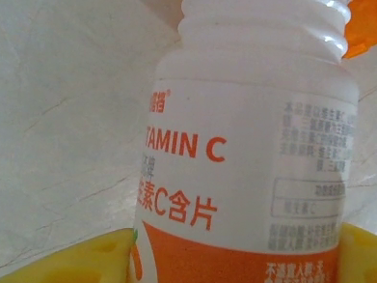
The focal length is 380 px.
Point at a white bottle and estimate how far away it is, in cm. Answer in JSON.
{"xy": [254, 124], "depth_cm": 6.8}
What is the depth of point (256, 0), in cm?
7.3
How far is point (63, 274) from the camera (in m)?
0.07
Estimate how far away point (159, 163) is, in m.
0.07
